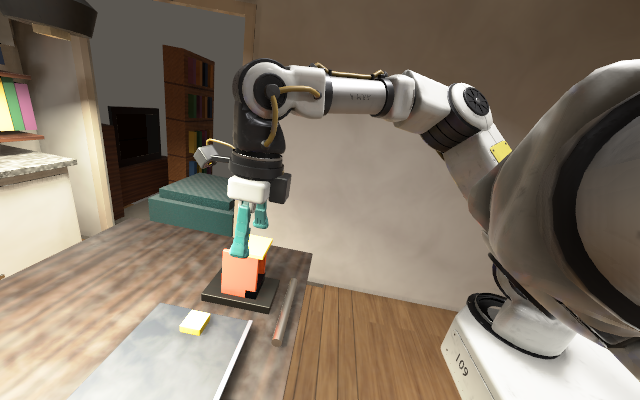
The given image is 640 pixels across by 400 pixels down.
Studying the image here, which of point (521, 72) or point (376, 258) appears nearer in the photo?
point (521, 72)

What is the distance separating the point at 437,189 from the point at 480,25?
111.9cm

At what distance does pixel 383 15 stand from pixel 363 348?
2.326 m

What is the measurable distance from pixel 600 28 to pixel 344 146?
1.747 m

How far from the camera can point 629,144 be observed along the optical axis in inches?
1.44

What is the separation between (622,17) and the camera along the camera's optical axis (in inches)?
57.40

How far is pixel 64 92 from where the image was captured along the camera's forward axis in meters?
1.896

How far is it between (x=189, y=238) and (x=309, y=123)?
50.15 inches

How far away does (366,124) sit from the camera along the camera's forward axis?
1.789 m

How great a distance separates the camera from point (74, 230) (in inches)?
72.87

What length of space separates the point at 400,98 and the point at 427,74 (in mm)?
1634

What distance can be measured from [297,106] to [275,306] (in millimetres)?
545

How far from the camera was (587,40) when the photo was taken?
4.954 ft

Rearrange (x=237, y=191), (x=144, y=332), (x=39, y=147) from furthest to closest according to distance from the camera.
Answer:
(x=39, y=147) > (x=144, y=332) > (x=237, y=191)

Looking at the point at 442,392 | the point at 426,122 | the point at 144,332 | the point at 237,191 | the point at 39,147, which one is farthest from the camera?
the point at 39,147

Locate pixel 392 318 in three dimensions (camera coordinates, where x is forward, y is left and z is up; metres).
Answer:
(2.065, -0.636, -1.039)

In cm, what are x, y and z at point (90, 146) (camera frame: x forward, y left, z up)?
(202.2, 197.1, 45.9)

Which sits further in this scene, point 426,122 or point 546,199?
point 426,122

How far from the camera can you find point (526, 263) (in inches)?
2.38

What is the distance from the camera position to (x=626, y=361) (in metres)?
0.125

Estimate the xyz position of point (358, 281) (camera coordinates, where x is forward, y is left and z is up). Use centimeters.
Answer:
(227.0, -37.1, -78.6)

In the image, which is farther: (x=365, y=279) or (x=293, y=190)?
(x=365, y=279)

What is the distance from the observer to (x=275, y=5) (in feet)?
5.199
